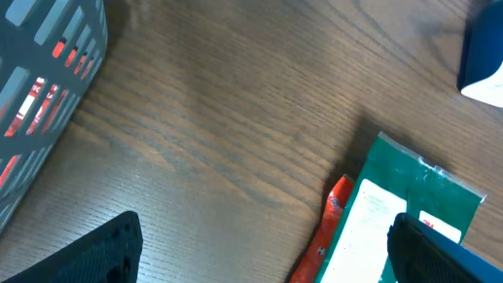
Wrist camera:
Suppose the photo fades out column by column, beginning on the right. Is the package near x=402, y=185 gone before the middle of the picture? yes
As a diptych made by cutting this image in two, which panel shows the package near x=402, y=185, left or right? right
